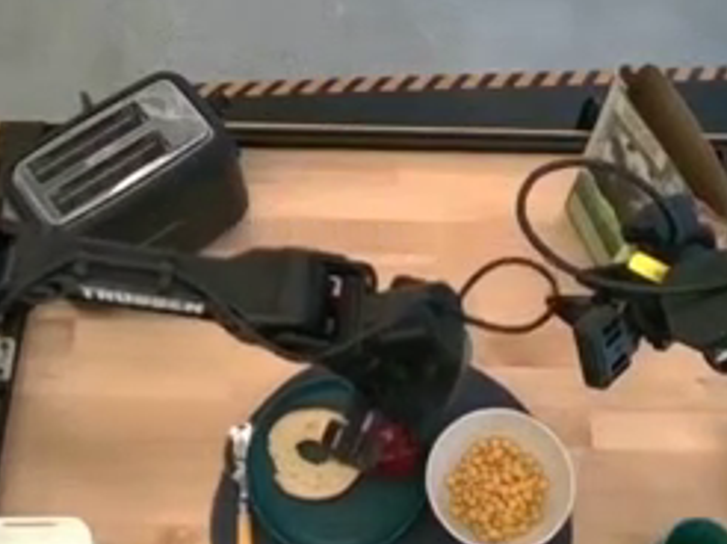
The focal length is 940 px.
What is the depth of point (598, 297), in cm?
71.2
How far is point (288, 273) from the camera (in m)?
0.701
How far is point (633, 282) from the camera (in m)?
0.773
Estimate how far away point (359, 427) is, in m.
0.831
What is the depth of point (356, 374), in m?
0.788
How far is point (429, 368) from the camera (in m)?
0.799
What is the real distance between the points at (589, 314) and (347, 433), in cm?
25.8
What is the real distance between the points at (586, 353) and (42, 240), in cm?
39.8
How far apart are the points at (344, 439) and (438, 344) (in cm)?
16.4
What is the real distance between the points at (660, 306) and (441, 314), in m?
0.163
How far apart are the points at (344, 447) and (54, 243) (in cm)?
30.8
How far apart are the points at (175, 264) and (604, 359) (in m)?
0.318
